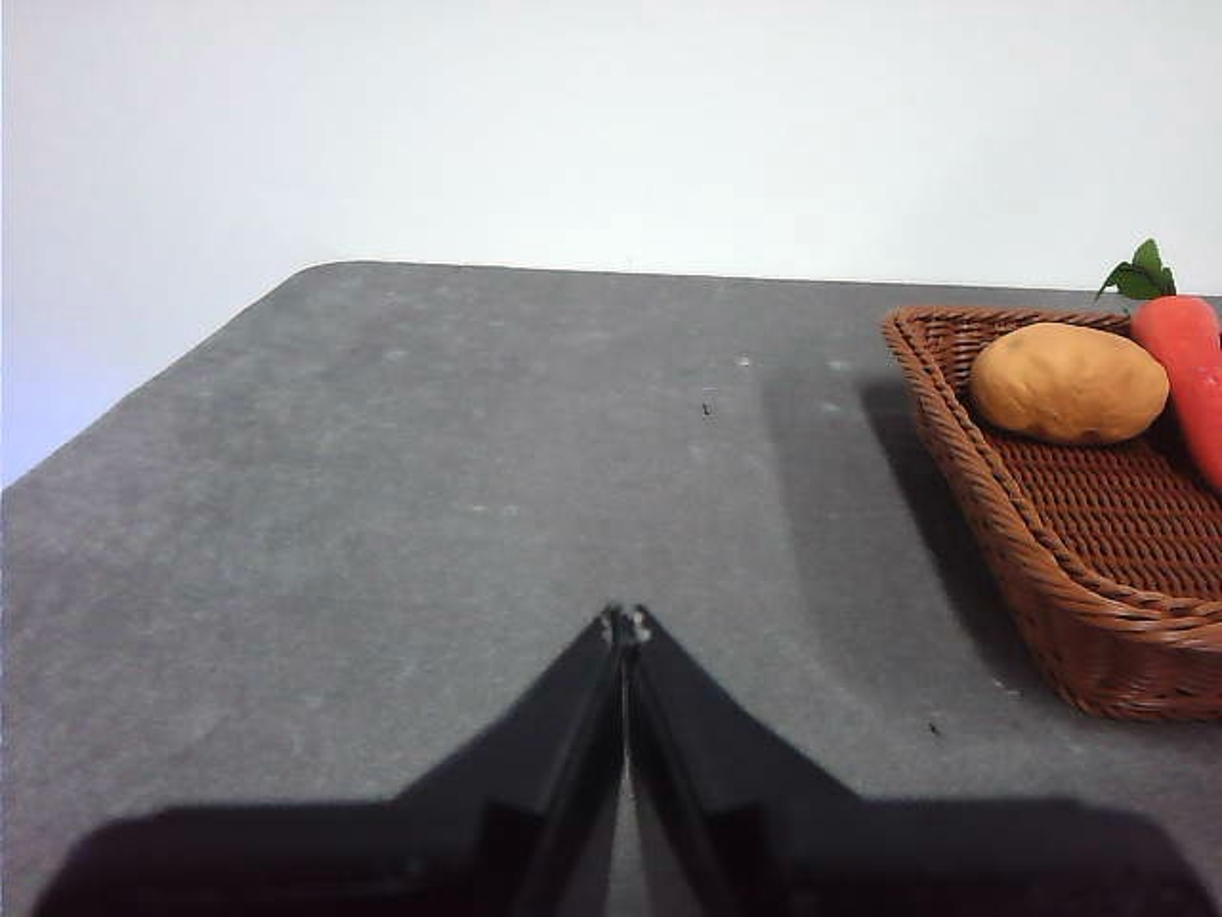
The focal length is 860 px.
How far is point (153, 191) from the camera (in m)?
0.713
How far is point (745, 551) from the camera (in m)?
0.379
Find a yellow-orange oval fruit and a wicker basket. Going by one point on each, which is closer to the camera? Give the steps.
Yellow-orange oval fruit: at (1058, 383), depth ≈ 43.2 cm
Wicker basket: at (1100, 539), depth ≈ 37.8 cm
Compare the depths: 37.8 < 43.2
Closer to the camera: wicker basket
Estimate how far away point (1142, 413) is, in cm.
43.2
